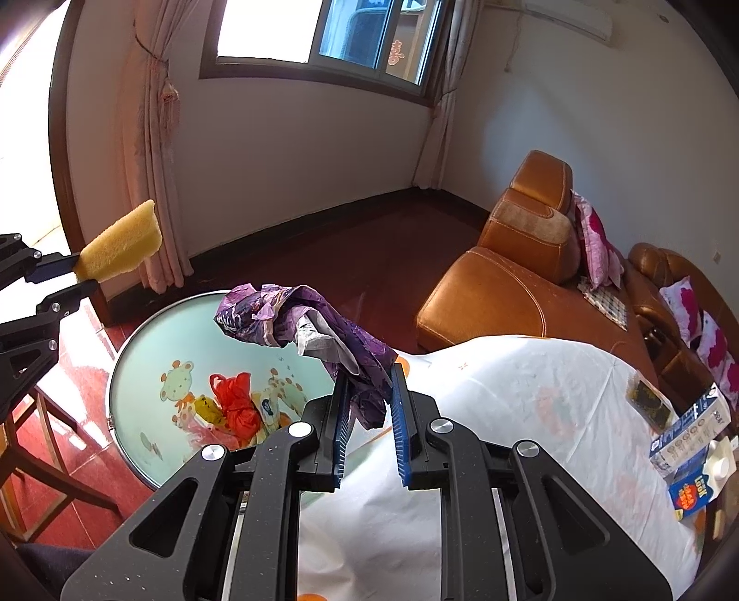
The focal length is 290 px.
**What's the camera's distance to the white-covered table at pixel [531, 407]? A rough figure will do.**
About 0.2 m

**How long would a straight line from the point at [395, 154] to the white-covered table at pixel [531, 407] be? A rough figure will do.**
About 2.1 m

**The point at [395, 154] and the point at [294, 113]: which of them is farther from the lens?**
The point at [395, 154]

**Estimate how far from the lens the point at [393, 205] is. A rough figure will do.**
About 2.2 m

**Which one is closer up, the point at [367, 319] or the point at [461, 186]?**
The point at [367, 319]

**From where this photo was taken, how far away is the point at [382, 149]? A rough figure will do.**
About 1.8 m

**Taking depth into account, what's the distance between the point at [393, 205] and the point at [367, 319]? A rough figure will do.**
About 1.4 m

